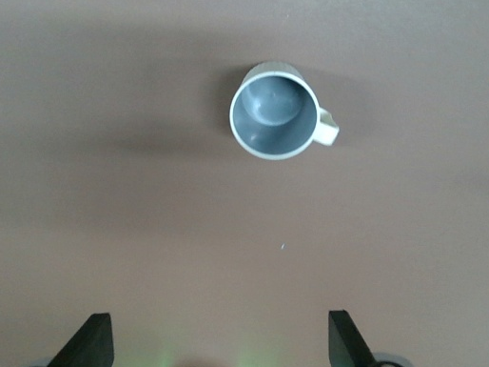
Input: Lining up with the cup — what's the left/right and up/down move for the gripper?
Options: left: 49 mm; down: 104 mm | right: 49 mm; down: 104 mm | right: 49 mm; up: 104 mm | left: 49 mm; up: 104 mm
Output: right: 49 mm; up: 104 mm
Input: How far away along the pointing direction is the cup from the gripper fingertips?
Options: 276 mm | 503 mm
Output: 276 mm
